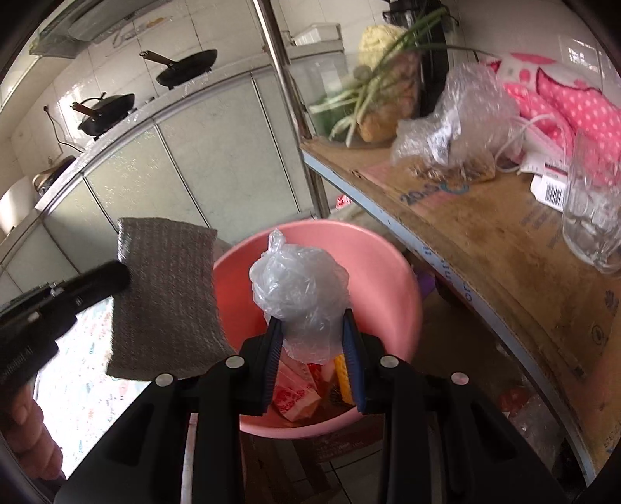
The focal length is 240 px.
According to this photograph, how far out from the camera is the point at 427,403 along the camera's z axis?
60mm

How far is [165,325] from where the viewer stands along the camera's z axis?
124mm

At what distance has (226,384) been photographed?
2.55 inches

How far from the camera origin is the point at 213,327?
0.15m

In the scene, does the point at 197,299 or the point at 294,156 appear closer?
the point at 197,299

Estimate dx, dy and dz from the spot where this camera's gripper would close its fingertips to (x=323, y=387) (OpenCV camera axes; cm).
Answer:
(1.5, 14.1, 15.9)

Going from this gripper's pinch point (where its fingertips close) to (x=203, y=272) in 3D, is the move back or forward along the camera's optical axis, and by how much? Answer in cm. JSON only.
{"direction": "forward", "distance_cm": 3.8}

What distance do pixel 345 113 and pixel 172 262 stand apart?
0.30 m

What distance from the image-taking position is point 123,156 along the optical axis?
2.090ft

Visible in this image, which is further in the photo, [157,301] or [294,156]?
[294,156]

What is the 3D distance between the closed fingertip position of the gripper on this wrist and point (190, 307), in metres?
0.08

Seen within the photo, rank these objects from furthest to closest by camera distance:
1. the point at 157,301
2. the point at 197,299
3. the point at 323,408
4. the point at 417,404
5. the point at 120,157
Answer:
the point at 120,157
the point at 323,408
the point at 197,299
the point at 157,301
the point at 417,404

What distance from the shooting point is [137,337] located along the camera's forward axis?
0.352 ft

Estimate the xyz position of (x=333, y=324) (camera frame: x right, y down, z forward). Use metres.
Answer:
(0.010, 0.032, 0.109)

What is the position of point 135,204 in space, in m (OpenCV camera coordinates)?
(-0.714, -0.209, 0.761)

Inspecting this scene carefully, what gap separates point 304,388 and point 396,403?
249 mm

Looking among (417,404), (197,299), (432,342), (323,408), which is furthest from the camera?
(432,342)

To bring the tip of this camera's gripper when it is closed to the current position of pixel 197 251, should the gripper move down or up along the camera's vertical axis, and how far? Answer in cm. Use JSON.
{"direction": "up", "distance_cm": 4.0}

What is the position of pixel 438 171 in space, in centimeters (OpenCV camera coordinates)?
(12.6, -8.5, 20.4)

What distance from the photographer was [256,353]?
0.281 feet

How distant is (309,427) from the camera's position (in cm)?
12.1

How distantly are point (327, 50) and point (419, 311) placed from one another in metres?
0.97

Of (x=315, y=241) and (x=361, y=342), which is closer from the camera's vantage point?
(x=361, y=342)

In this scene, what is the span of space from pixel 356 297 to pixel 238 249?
161 mm

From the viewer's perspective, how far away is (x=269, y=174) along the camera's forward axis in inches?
36.26

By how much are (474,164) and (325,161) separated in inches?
8.63

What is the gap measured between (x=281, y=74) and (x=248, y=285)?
37.8 cm
